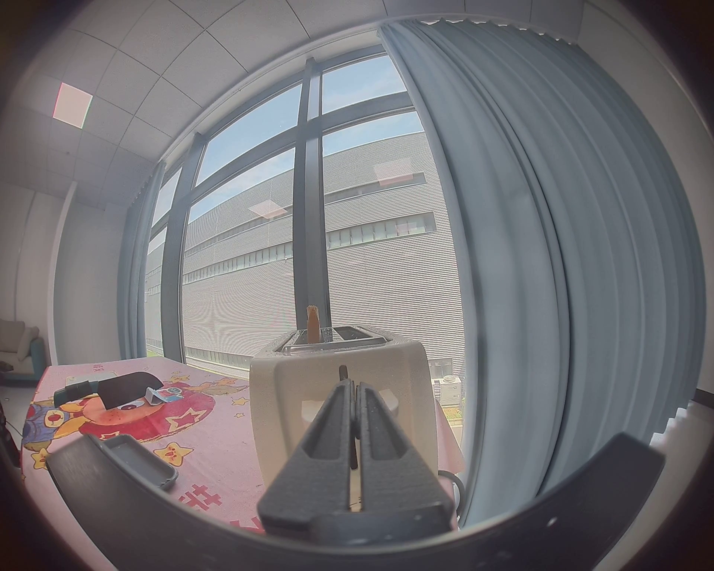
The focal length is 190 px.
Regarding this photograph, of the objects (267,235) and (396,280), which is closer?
(396,280)

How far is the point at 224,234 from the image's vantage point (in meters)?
1.117

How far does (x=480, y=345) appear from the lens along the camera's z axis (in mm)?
416

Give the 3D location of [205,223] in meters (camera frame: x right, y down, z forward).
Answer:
(-1.184, -0.478, 1.234)

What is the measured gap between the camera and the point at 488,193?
407mm

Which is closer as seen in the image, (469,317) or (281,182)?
(469,317)

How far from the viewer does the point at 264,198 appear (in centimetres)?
101.6

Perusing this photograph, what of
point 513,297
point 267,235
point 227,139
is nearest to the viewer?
point 513,297

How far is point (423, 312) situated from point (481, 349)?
291 mm

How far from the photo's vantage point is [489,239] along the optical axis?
0.409m

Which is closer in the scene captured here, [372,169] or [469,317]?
[469,317]

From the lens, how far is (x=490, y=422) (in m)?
0.367

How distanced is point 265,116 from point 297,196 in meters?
1.167

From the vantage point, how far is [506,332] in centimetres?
37.1

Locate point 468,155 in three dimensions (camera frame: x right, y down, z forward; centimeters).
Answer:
(31.2, -36.1, 43.1)

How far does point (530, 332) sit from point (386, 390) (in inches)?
17.54

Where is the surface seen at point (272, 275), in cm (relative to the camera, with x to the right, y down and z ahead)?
(-42.1, -4.5, 91.8)

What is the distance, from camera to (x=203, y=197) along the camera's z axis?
1.296 metres

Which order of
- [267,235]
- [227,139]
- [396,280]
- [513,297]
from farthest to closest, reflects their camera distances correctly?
[227,139] > [267,235] > [396,280] > [513,297]

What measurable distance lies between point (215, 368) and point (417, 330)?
1.306 meters

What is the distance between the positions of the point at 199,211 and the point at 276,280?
119.7 cm

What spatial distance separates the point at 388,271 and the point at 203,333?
1318mm

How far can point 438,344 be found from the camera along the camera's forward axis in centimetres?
66.5
